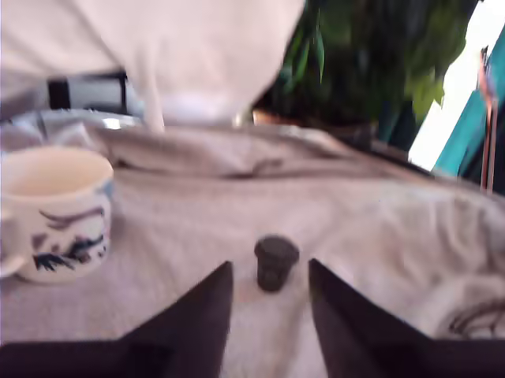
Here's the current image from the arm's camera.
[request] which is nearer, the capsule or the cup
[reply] the cup
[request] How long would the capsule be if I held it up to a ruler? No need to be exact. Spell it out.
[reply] four centimetres
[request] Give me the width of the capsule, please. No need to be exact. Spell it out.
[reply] three centimetres
